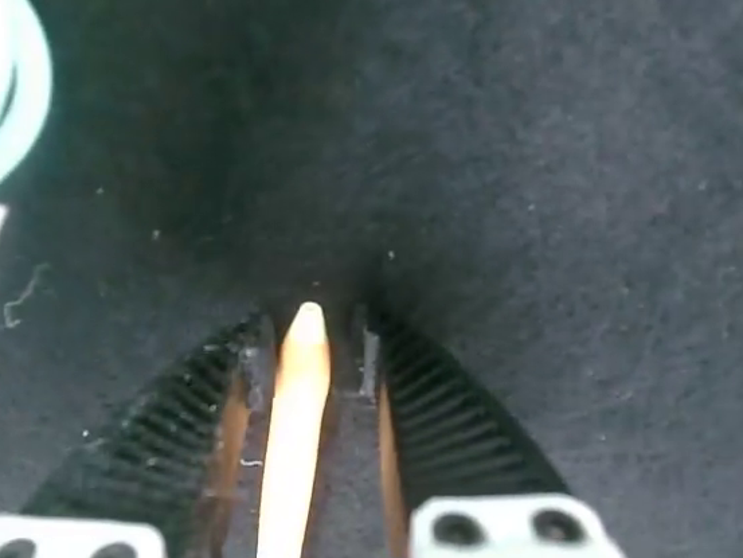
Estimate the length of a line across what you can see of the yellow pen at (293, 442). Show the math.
Actual size ~ 1.1 cm
Edges: (268, 439), (318, 445)
Size in the image = sqrt((318 - 268)**2 + (445 - 439)**2) = 50 px
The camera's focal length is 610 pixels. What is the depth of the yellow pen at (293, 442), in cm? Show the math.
Depth = focal length * actual size / size in the image = 610 * 1.1 / 50 = 13.4 cm
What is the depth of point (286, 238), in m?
0.11
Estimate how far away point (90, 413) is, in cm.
13.9
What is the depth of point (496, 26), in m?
0.09
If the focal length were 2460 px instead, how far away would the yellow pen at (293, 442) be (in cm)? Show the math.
Depth = focal length * actual size / size in the image = 2460 * 1.1 / 50 = 54.1 cm
